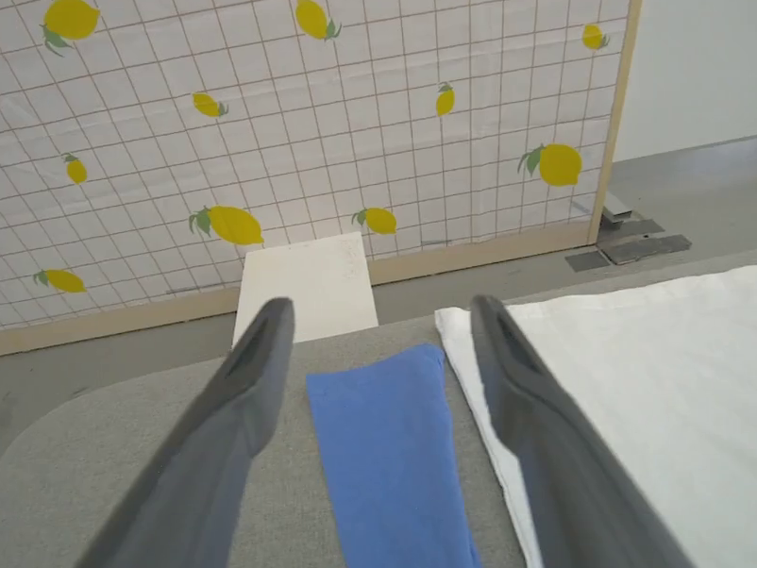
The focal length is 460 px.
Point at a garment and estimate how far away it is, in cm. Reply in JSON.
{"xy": [380, 412], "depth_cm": 30.3}
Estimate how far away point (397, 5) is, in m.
0.63
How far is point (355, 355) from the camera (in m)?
0.35
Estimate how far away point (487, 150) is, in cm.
78.8
